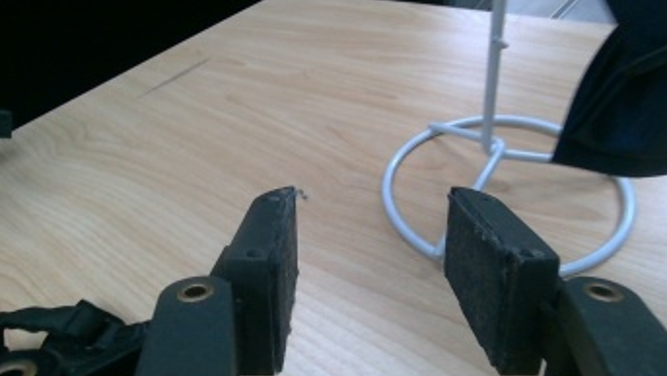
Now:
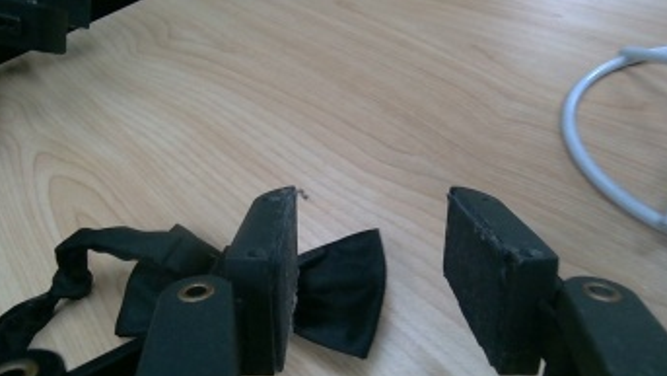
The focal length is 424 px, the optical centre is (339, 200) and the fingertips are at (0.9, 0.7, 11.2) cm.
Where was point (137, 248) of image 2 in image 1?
[42, 321]
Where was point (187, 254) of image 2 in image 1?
[84, 321]
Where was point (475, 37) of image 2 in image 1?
[330, 120]
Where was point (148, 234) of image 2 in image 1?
[54, 310]
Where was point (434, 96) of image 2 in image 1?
[294, 172]
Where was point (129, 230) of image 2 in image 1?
[39, 309]
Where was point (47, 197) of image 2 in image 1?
out of view
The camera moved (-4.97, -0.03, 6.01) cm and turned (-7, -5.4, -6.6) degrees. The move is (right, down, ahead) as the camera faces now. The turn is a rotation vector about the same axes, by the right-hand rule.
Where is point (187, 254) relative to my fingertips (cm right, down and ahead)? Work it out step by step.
Match in image 1: (84, 321)
Lens distortion: small
Corrected for the turn = (84, 321) rotated by (7, 5.4, 6.6) degrees = (132, 237)
Disparity in x = 132 - 187 = -55 px
Pixels from centre = 132 - 339 = -207 px
Depth = (focal length × move right - pixels from centre × move ahead) / disparity = (424 × (-4.97) - (-207) × 6.01) / (-55) = (-2107.28 - (-1244.07)) / (-55) = -863.21 / (-55) = 15.7 cm
Right of the camera = (x - centre x) × depth / focal length = (187 - 339) × 15.7 / 424 = -5.6 cm
Down from the camera = (y - centre y) × depth / focal length = (254 - 200) × 15.7 / 424 = 2.0 cm
Offset = (right, down, depth) - fingertips = (-5.6, 2.0, 15.7) - (0.9, 0.7, 11.2) = (-6.5, 1.3, 4.5) cm
Between the fingers? no
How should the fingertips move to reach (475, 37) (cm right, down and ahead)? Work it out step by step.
Match in image 1: (330, 120)
Lens distortion: small
Corrected for the turn = (330, 120) rotated by (7, 5.4, 6.6) degrees = (383, 66)
Disparity in x = 383 - 475 = -92 px
Pixels from centre = 383 - 339 = 44 px
Depth = (focal length × move right - pixels from centre × move ahead) / disparity = (424 × (-4.97) - 44 × 6.01) / (-92) = (-2107.28 - 264.44) / (-92) = -2371.72 / (-92) = 25.8 cm
Right of the camera = (x - centre x) × depth / focal length = (475 - 339) × 25.8 / 424 = 8.3 cm
Down from the camera = (y - centre y) × depth / focal length = (37 - 200) × 25.8 / 424 = -9.9 cm
Offset = (right, down, depth) - fingertips = (8.3, -9.9, 25.8) - (0.9, 0.7, 11.2) = (7.4, -10.6, 14.6) cm
Between the fingers? no
